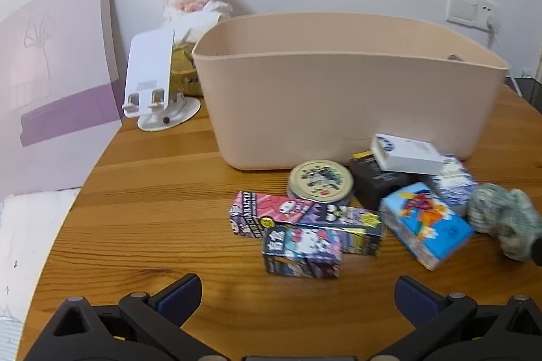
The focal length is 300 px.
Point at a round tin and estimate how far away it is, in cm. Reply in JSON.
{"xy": [320, 180], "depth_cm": 23.9}
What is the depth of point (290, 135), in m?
0.238
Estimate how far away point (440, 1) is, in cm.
52.0
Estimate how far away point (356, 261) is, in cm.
20.9
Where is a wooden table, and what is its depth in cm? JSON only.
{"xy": [148, 217], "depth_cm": 24.2}
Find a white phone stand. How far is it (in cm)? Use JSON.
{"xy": [153, 71], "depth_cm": 30.5}
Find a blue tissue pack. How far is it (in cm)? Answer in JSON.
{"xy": [426, 223], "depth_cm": 20.4}
